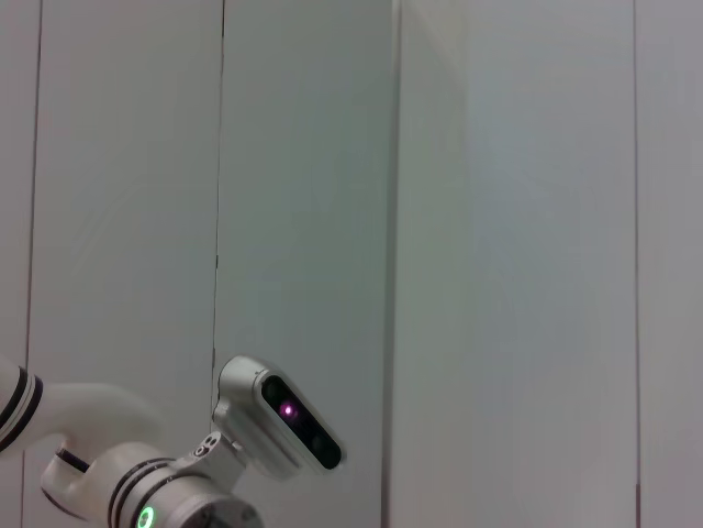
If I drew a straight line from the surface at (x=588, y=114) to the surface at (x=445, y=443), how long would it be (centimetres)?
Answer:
62 cm
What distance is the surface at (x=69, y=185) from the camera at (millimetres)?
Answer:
1438 mm
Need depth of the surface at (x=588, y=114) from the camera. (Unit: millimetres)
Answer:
699 mm
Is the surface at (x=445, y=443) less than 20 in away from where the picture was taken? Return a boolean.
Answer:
false
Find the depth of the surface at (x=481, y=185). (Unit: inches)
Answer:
36 in
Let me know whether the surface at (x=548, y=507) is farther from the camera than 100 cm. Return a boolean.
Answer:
false
